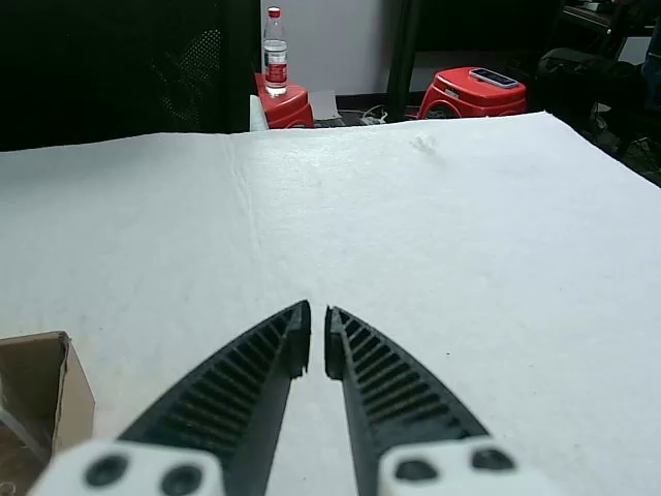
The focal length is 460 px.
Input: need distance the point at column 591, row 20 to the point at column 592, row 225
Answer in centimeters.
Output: From the point at column 591, row 20 to the point at column 592, row 225 it is 132.3cm.
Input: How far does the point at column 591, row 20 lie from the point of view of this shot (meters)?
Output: In camera coordinates, the point at column 591, row 20 has a depth of 1.377m.
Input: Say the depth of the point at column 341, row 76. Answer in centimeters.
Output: The camera is separated from the point at column 341, row 76 by 196.8cm.
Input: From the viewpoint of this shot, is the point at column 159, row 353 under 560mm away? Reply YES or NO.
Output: YES
